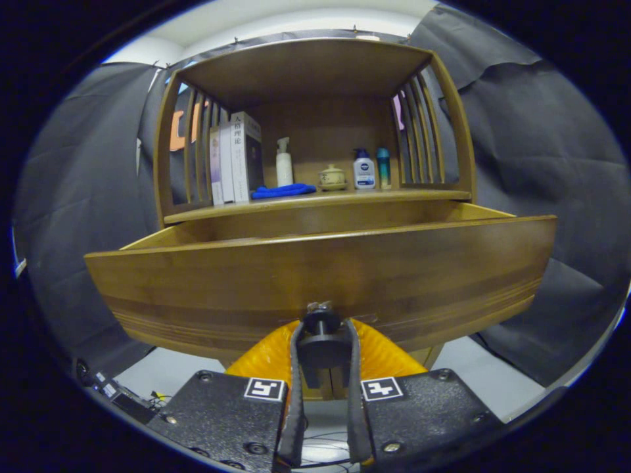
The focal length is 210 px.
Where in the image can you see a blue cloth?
[283,191]

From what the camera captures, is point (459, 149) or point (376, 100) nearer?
point (459, 149)

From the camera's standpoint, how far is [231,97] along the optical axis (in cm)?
44.7

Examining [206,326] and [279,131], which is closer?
[206,326]

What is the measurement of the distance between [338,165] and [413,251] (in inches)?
21.06

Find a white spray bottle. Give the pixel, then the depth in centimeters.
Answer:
(284, 163), 56.0 centimeters

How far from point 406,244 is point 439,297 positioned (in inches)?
2.43

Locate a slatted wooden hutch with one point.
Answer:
(309, 72)

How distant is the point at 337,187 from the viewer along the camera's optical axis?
548mm

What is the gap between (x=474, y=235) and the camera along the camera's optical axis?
0.12 meters

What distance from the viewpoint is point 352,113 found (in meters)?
0.55

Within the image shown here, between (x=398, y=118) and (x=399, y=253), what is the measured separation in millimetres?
595

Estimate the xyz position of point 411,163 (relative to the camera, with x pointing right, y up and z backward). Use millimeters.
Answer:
(251, 222, -487)

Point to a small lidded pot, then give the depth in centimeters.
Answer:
(332,177), 53.9 centimeters

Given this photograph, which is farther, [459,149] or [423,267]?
[459,149]

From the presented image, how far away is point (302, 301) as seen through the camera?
0.458ft

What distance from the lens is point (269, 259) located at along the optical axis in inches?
5.25

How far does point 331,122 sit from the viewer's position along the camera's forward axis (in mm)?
559

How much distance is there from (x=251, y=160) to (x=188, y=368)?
2.483 ft

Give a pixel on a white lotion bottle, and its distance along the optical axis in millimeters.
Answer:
[364, 171], 568 millimeters

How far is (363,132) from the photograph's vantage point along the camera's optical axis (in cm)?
56.4

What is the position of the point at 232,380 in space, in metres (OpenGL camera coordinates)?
(-0.035, -0.066, -0.060)
